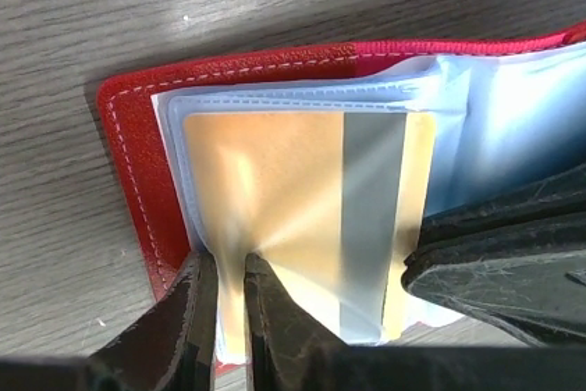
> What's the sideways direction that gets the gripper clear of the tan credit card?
left
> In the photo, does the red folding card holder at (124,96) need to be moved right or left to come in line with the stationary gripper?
right
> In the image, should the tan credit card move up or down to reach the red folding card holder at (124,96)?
up
